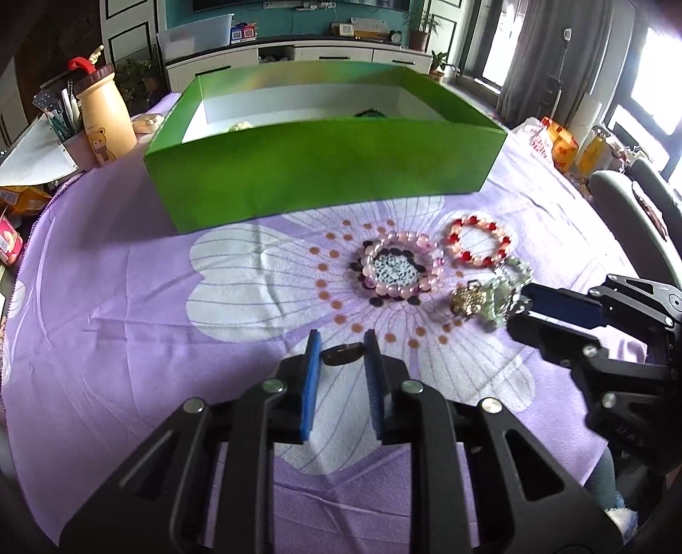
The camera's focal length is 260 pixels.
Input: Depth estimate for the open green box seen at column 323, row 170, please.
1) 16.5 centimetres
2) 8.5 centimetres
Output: 1)
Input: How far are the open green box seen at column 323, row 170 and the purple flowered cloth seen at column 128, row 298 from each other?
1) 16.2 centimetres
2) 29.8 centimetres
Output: 1)
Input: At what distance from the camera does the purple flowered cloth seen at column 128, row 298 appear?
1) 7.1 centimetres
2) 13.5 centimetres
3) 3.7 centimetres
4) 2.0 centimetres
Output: 2)
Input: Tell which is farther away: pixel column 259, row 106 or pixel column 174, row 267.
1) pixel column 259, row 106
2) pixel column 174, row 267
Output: 1)
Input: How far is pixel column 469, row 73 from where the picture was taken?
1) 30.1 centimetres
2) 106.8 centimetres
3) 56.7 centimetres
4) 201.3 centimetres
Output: 4)
